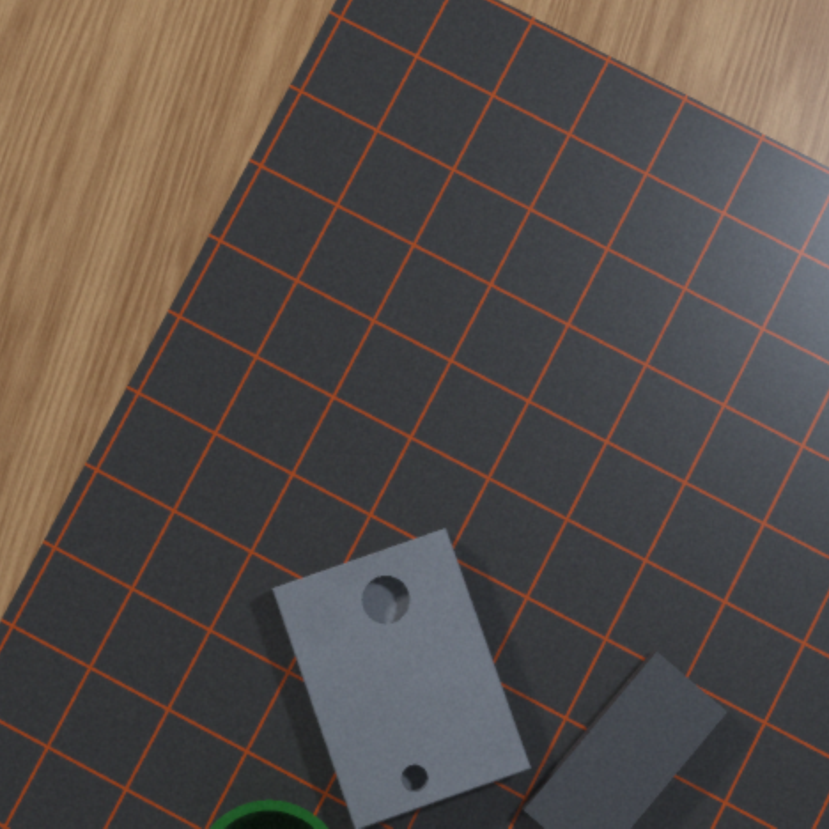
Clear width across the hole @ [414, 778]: 0.4 inches
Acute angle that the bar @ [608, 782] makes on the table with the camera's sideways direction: 50°
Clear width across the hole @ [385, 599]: 0.7 inches
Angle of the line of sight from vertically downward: 7°
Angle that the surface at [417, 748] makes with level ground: 0°
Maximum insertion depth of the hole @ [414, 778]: 0.3 inches
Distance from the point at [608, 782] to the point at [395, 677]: 3.3 inches
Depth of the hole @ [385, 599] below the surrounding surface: 0.3 inches
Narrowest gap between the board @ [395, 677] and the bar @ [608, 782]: 0.3 inches
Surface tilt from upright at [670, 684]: 90°
